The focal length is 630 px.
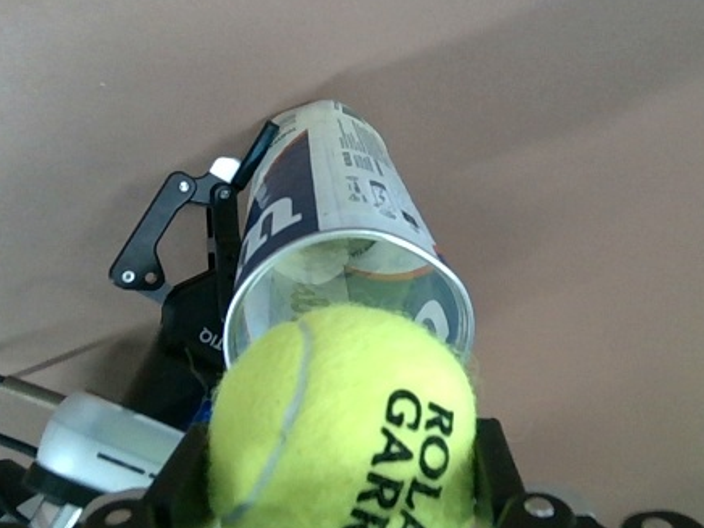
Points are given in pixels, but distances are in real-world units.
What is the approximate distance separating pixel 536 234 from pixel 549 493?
33.0 cm

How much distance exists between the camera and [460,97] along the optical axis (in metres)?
0.376

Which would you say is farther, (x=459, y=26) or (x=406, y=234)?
(x=459, y=26)

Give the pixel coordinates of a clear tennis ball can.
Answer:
[343,207]

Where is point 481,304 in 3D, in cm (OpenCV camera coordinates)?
(9.5, 2.9, 45.5)

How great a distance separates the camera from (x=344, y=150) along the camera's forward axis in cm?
26.3

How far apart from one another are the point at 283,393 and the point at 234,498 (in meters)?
0.022

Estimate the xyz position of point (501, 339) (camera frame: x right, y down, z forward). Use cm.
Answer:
(11.3, 5.7, 47.3)

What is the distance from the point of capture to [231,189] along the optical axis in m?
0.307

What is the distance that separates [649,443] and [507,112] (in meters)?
0.338

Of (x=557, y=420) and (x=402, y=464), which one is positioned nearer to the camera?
(x=402, y=464)

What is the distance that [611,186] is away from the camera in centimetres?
41.2

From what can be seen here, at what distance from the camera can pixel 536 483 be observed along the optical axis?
551 millimetres

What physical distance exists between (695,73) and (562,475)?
1.168 feet

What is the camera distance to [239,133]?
38.2cm

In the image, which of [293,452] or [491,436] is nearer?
[293,452]

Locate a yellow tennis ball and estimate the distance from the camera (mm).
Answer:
(343, 449), 124 mm

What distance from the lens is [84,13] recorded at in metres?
0.343

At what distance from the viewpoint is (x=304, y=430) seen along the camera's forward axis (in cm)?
12.5
